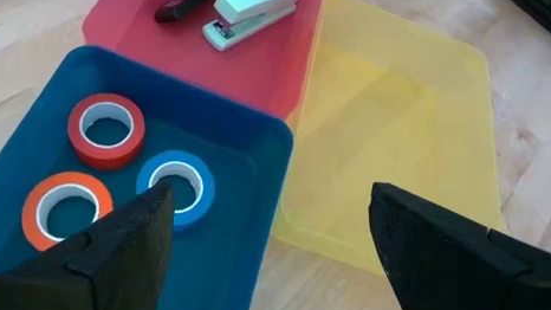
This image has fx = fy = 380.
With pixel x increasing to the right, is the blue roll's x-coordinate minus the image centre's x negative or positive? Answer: negative
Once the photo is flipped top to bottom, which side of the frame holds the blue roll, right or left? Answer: left
